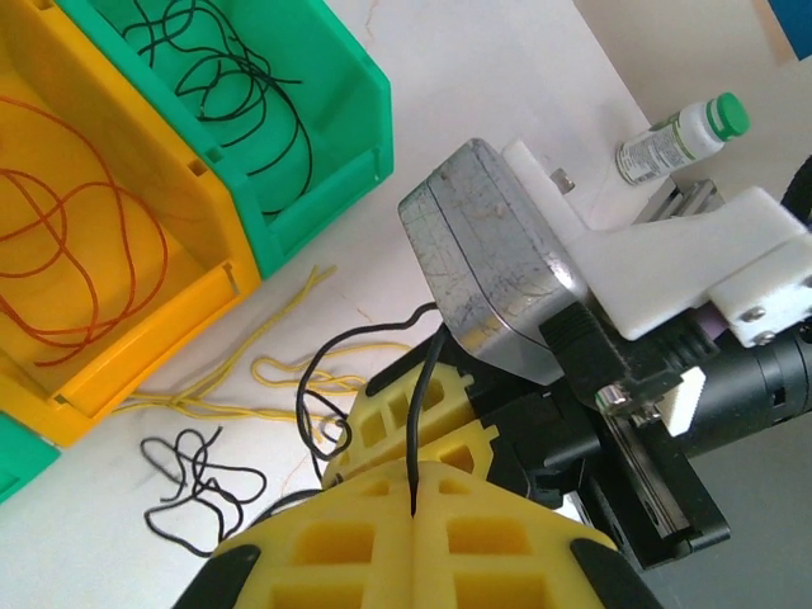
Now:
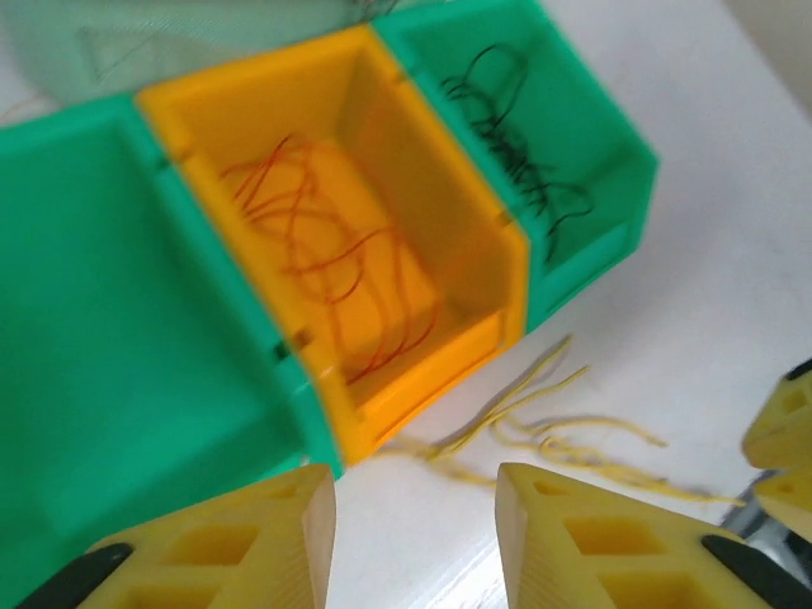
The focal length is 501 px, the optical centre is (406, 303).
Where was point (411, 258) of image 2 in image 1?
[138, 208]
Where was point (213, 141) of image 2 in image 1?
out of view
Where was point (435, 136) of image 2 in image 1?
[101, 76]
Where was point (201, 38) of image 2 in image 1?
out of view
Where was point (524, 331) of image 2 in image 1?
[261, 277]
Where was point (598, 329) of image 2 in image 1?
[364, 256]
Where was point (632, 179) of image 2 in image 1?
[368, 103]
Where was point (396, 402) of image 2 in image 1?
[108, 376]
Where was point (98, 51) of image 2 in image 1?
out of view
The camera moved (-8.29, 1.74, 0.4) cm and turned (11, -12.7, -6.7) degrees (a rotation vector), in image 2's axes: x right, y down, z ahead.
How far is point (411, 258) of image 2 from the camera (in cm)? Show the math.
In image 1: (138, 208)
Lens distortion: small
Without the rotation = (138, 208) rotated by (-11, 12.7, 6.7) degrees = (277, 288)
Shift in x = 277 - 411 = -134 px
Pixels from centre = 277 - 406 = -129 px
Depth = (focal length × move right - pixels from centre × move ahead) / shift = (501 × (-8.29) - (-129) × 0.4) / (-134) = (-4153.29 - (-51.6)) / (-134) = -4101.69 / (-134) = 30.6 cm
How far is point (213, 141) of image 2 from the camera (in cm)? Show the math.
In image 1: out of view, so can't triangulate
Estimated depth ≈ 24.0 cm
